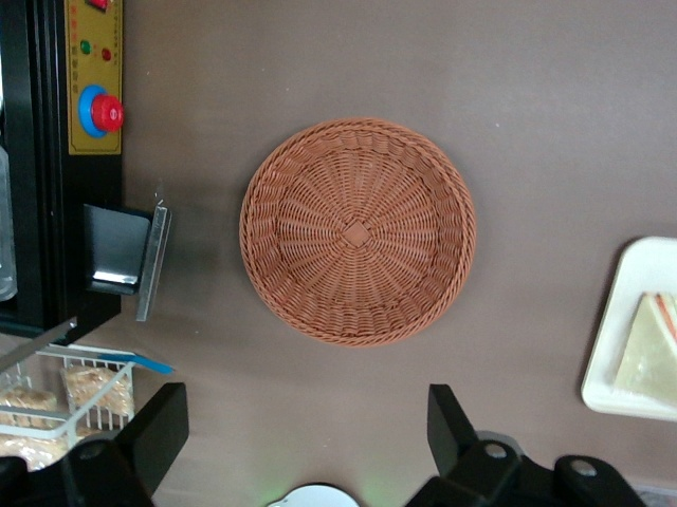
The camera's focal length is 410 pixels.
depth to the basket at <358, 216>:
54.4 cm
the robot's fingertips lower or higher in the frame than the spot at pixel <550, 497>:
Higher
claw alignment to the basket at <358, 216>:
Right 3.6 cm, then up 4.5 cm
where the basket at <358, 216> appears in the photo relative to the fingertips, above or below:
Above
